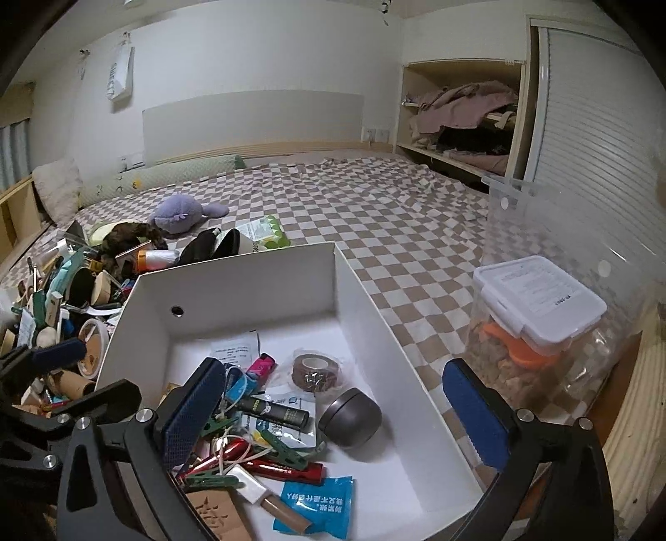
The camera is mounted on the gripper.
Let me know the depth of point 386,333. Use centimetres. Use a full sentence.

The estimated depth of point 386,333 from the camera is 20.3 centimetres.

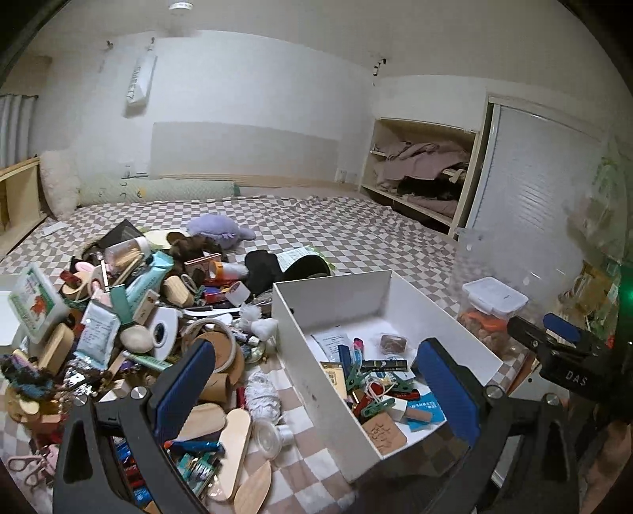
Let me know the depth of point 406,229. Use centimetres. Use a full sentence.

The estimated depth of point 406,229 from the camera is 115.8 centimetres.

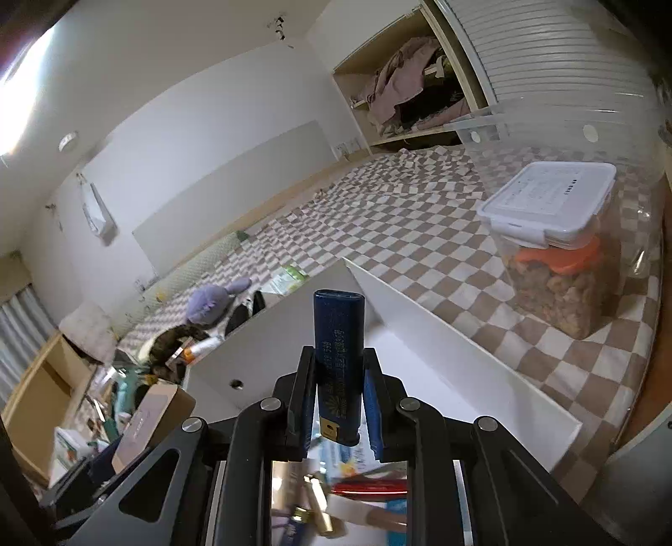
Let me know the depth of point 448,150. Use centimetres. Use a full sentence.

The estimated depth of point 448,150 from the camera is 83.3 centimetres.

